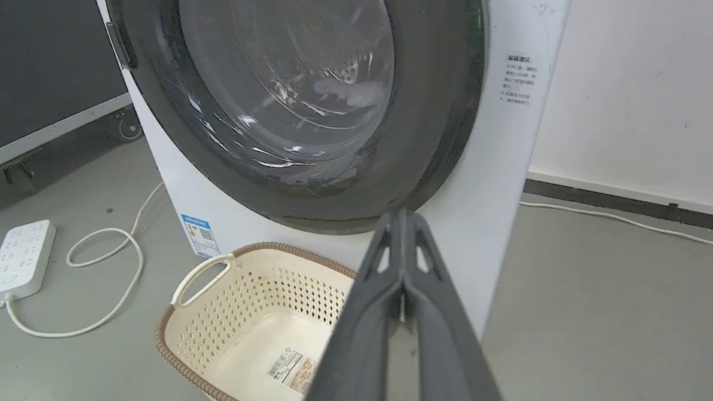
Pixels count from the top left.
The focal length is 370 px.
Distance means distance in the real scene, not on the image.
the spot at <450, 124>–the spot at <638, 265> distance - 70.0 centimetres
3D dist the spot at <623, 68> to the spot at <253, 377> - 94.8 centimetres
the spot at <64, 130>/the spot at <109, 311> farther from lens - the spot at <64, 130>
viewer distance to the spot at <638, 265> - 75.5 centimetres
